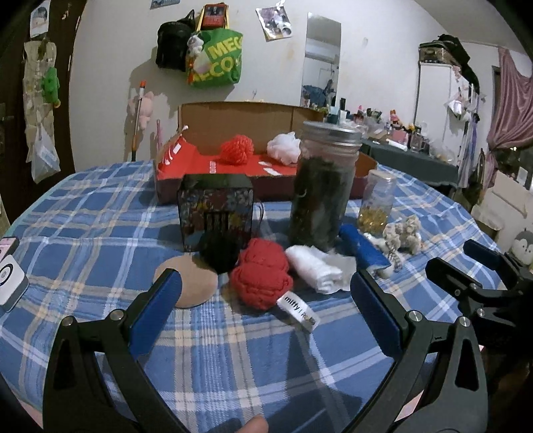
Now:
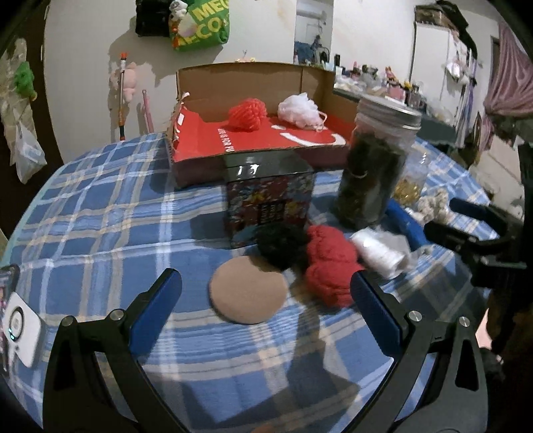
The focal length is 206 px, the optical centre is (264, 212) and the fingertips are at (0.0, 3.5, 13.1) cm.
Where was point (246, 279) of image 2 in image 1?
[183, 272]
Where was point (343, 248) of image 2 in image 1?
[268, 255]
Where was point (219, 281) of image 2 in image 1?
[162, 271]
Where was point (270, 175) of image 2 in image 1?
[213, 187]
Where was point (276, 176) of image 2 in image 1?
[217, 189]
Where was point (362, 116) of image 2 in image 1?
[306, 141]
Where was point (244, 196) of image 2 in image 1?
[191, 203]
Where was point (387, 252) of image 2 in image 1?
[319, 265]
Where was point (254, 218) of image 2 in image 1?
[201, 225]
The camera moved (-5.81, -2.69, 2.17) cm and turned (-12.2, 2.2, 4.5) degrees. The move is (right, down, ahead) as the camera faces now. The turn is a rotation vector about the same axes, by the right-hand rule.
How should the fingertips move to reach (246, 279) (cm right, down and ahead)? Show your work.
Match in image 1: (183, 272)
Lens distortion: too large to triangulate
Depth by eye: about 14.0 cm
Right of the camera: about -1.3 cm
Down from the camera: about 4.8 cm
From the fingertips = (right, down, depth) - fingertips = (-1.3, 4.8, 14.0) - (0.0, 3.5, 13.1) = (-1.3, 1.3, 0.9) cm
Between the fingers? maybe
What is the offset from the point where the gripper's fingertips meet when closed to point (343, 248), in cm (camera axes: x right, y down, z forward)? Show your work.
Match in image 1: (268, 255)
Lens distortion: small
Without the rotation = (268, 255) rotated by (12.2, -2.2, -4.5) degrees = (262, 210)
Parallax in x = 262 - 343 = -81 px
Pixels from centre = 262 - 264 = -2 px
Depth = (focal length * move right - pixels from centre * move ahead) / parallax = (206 * (-5.81) - (-2) * 2.17) / (-81) = (-1196.86 - (-4.34)) / (-81) = -1192.52 / (-81) = 14.7 cm
Right of the camera: about 6.0 cm
Down from the camera: about 2.8 cm
From the fingertips = (right, down, depth) - fingertips = (6.0, 2.8, 14.7) - (0.0, 3.5, 13.1) = (6.0, -0.7, 1.6) cm
Between the fingers? no
